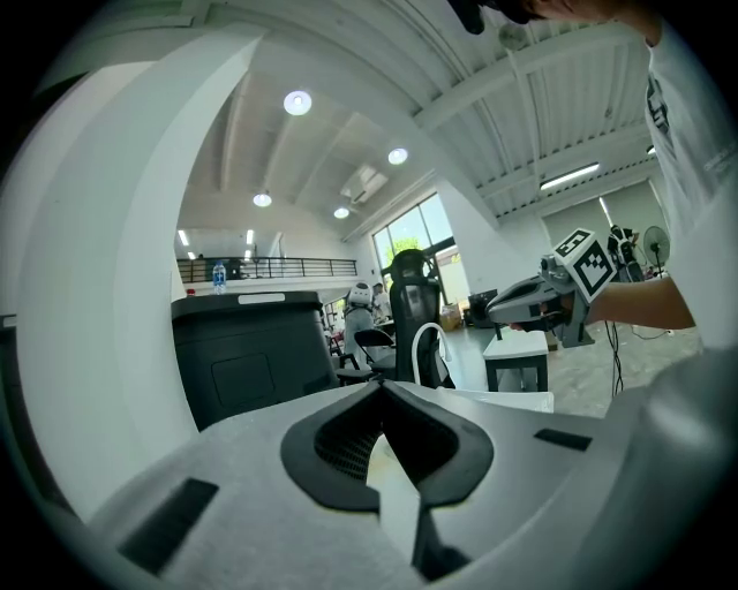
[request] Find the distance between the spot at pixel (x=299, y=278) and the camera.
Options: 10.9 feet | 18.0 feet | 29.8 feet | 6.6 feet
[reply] 18.0 feet
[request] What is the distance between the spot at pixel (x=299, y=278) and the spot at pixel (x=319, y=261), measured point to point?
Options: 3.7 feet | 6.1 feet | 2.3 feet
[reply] 3.7 feet
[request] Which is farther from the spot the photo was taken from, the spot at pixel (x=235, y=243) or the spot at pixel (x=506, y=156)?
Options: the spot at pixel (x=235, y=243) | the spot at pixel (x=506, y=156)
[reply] the spot at pixel (x=235, y=243)
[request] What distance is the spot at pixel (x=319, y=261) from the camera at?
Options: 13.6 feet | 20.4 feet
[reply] 20.4 feet
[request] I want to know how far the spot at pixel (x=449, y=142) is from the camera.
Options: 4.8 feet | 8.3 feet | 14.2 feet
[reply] 4.8 feet
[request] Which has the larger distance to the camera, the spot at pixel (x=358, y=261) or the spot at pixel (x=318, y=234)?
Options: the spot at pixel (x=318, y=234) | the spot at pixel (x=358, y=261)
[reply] the spot at pixel (x=358, y=261)
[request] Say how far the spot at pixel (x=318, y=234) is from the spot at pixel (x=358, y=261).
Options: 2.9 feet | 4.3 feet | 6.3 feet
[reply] 6.3 feet
